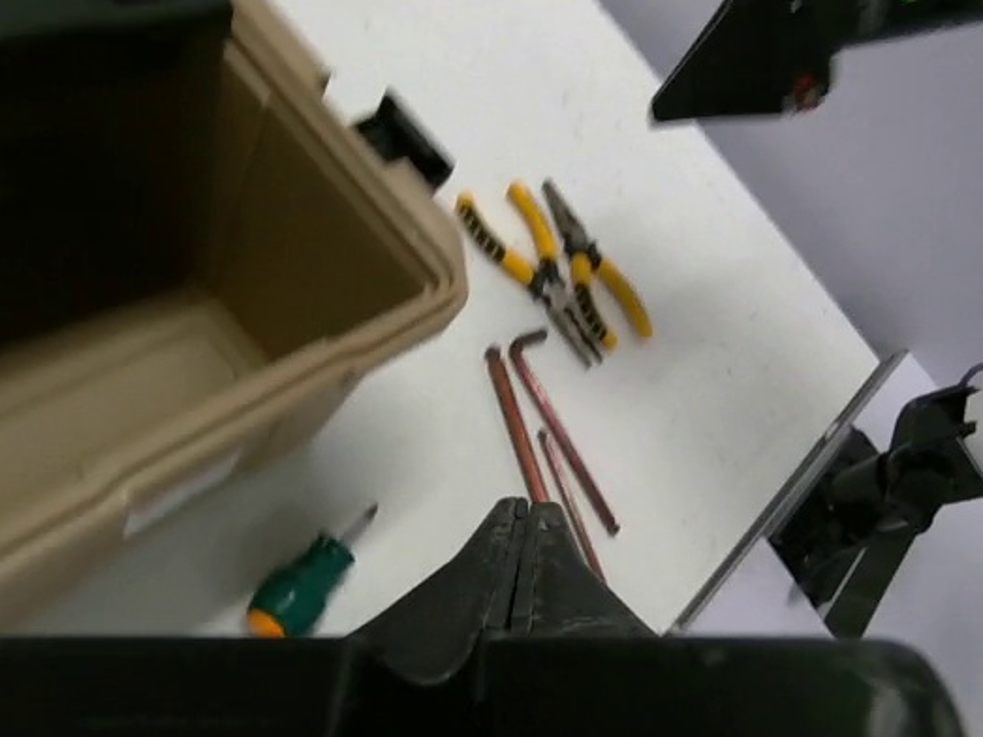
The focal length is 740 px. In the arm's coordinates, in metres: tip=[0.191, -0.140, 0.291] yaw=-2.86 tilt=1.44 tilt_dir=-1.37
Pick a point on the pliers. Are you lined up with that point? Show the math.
Pliers: pixel (538, 277)
Spot straight below the gripper: (252, 714)
Gap right in the image ≈ 0.144 m
Gap up in the image ≈ 0.334 m
Image right, in the arm's axes = (cos(yaw), sin(yaw)) = (cos(-2.86), sin(-2.86)) = (-0.961, -0.278)
Image up, in the arm's axes = (-sin(yaw), cos(yaw)) = (0.278, -0.961)
Move = gap right × image right + gap up × image up = 0.144 × (-0.961, -0.278) + 0.334 × (0.278, -0.961) = (-0.046, -0.361) m
Goal = tip + move = (0.191, -0.140) + (-0.046, -0.361) = (0.145, -0.501) m
Length of the move = √((-0.046)² + (-0.361)²) = 0.364 m
Lined up (within 0.02 m)? 0.364 ≥ 0.02, so no
